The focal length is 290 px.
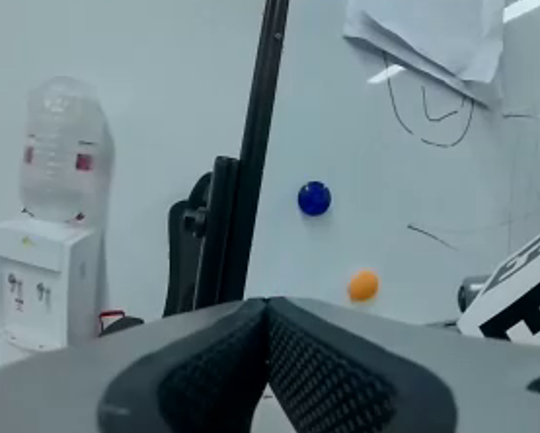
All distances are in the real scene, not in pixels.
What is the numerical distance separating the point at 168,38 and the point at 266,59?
3.493 ft

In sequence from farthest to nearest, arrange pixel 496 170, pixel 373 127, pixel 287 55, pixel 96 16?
pixel 96 16 → pixel 496 170 → pixel 373 127 → pixel 287 55

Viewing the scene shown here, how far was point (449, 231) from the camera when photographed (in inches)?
11.49

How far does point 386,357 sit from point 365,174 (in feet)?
0.701

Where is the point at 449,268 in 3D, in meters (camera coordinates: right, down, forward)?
(0.193, 0.062, 0.299)

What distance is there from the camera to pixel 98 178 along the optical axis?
0.989 m

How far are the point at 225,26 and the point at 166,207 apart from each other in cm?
79.2

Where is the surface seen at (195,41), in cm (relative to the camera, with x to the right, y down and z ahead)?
(-30.5, -70.5, 103.8)

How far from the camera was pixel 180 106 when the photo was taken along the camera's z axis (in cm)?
106.7

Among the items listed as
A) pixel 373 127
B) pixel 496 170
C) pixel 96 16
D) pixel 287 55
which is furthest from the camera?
pixel 96 16

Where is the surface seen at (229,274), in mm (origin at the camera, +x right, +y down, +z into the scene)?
(-34, 49, 249)

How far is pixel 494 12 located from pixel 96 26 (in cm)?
134.5

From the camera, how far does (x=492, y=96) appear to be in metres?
0.277

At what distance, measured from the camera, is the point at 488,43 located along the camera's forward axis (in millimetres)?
264

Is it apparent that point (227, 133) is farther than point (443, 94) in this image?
Yes

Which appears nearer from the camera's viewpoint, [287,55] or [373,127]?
[287,55]

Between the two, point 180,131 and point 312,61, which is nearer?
point 312,61

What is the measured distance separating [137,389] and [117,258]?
1207mm

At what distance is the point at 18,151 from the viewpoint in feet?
3.183

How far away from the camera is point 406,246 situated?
0.282 meters

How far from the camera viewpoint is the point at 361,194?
0.264 meters

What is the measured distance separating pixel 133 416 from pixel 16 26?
5.326ft

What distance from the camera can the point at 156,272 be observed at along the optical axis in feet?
3.744
